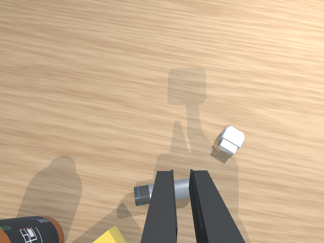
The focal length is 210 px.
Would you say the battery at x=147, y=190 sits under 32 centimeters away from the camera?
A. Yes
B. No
A
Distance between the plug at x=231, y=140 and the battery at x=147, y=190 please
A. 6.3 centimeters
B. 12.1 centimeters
B
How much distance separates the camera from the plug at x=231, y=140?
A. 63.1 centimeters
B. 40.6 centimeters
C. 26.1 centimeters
C
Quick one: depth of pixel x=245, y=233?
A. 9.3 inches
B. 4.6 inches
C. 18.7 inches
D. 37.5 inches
A
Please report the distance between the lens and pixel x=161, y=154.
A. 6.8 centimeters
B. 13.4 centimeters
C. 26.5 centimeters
C
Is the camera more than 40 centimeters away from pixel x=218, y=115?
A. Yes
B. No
B
